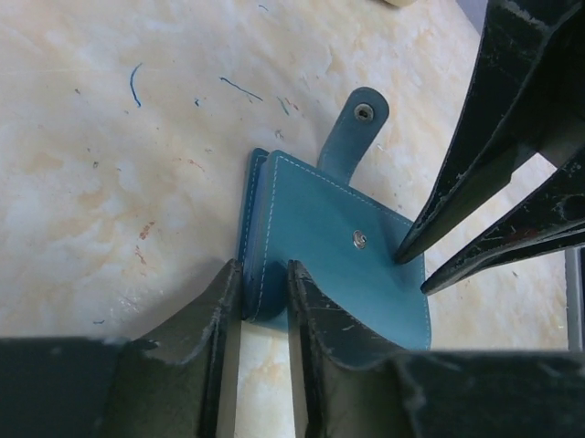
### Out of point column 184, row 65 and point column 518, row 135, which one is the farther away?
point column 184, row 65

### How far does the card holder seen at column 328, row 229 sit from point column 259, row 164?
4.3 cm

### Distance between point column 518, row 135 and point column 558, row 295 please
29.3 cm

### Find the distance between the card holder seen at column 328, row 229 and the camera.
17.3 cm

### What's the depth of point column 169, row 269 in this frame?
13.9 cm

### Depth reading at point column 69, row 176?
12.6 cm

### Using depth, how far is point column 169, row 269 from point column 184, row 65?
9.4 cm

